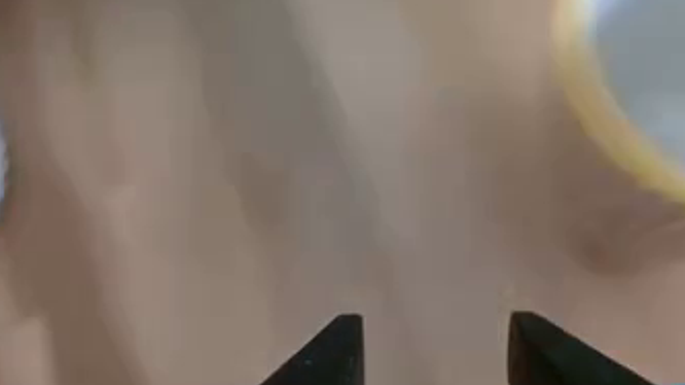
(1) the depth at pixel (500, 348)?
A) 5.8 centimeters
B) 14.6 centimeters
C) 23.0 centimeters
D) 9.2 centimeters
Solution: C)
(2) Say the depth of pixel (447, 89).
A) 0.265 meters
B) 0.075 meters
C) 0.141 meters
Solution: A)
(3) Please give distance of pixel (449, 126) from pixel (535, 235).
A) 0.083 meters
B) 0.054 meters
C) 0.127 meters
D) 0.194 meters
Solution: B)
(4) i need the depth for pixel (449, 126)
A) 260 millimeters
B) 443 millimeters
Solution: A)
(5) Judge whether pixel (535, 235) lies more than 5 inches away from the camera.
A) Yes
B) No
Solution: A)
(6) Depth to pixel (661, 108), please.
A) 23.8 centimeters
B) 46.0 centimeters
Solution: A)
